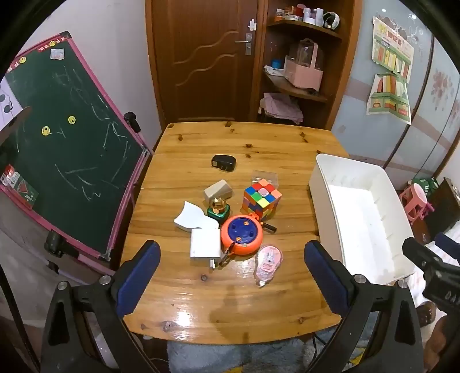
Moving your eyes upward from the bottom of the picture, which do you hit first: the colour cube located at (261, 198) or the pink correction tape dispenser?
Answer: the pink correction tape dispenser
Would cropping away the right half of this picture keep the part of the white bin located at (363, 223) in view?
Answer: no
